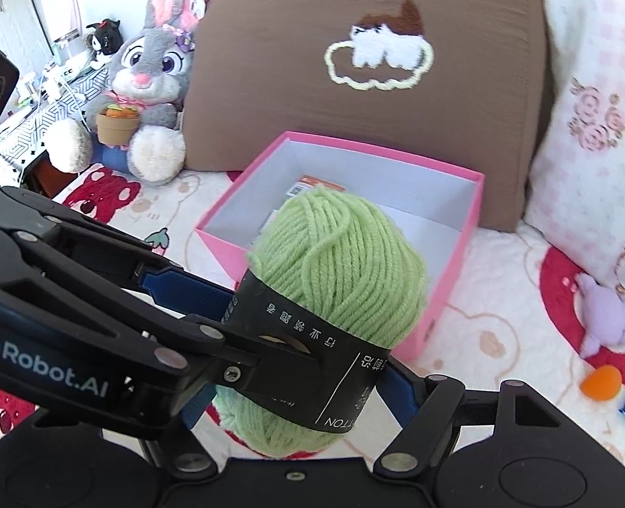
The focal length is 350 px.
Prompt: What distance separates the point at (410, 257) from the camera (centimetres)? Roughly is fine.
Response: About 12 cm.

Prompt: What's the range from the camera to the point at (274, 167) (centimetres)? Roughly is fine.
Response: 50 cm, roughly.

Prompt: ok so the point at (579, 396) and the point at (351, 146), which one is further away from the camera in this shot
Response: That would be the point at (351, 146).

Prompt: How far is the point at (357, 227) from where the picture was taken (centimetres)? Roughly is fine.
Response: Around 12 cm.

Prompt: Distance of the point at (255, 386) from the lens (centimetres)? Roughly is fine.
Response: The point at (255, 386) sits about 10 cm away.

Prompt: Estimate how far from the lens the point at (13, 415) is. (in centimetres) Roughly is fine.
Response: It's about 36 cm away.

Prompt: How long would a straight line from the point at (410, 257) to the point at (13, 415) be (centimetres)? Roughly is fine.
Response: ~62 cm

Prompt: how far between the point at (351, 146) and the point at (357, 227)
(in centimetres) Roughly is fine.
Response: They're about 36 cm apart.

